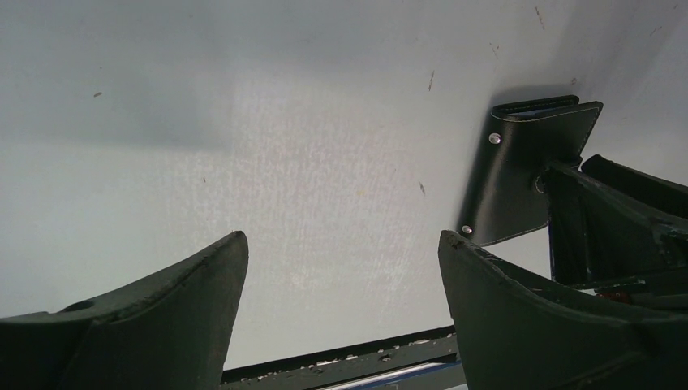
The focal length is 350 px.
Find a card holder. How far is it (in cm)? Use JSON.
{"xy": [536, 130], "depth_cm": 20.8}
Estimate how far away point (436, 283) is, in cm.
30.0
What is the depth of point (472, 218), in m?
0.245
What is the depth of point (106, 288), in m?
0.191
